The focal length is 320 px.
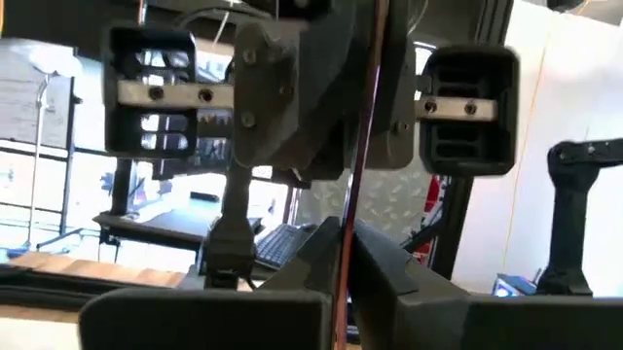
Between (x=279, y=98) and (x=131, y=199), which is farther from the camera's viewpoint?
(x=131, y=199)

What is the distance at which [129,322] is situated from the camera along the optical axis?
0.035 metres

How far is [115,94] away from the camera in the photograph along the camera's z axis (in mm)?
127

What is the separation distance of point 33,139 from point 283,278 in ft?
11.416

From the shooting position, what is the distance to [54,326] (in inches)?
14.51

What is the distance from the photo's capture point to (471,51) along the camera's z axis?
0.147 m

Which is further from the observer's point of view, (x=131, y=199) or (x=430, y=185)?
(x=430, y=185)

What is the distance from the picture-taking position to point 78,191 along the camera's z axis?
2.793 meters

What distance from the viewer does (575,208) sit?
0.564 metres

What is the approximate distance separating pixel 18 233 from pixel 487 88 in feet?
11.826

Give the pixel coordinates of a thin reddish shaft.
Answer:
[359, 166]

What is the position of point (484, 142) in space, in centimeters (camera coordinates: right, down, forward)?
(8.6, -1.8, 15.9)

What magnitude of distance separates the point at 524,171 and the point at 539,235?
49.9 cm

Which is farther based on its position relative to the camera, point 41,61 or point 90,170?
point 90,170

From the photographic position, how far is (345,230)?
0.300 ft

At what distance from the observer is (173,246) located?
2.997ft

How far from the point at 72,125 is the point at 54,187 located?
56.5 centimetres

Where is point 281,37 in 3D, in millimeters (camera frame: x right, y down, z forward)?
(-12, -52, 117)
